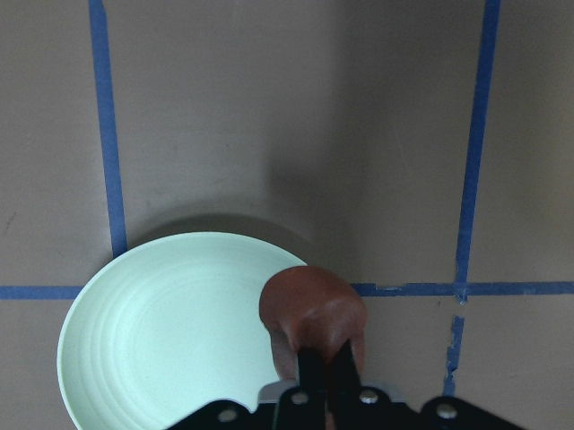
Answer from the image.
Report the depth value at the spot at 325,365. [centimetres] 14.3
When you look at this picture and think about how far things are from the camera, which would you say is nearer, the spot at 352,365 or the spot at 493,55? spot at 352,365
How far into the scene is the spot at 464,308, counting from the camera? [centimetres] 30.6
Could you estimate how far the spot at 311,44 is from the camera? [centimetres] 25.7
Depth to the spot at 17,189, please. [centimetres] 26.8
